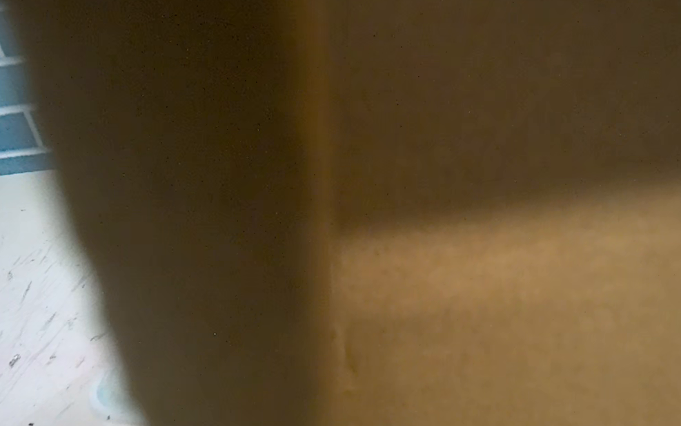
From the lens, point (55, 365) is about 0.218 m away.
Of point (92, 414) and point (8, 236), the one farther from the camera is point (8, 236).
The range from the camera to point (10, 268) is 0.302 m.
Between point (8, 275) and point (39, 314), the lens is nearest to point (39, 314).
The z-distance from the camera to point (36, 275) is 0.292 m.
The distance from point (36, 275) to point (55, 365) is 0.099 m.
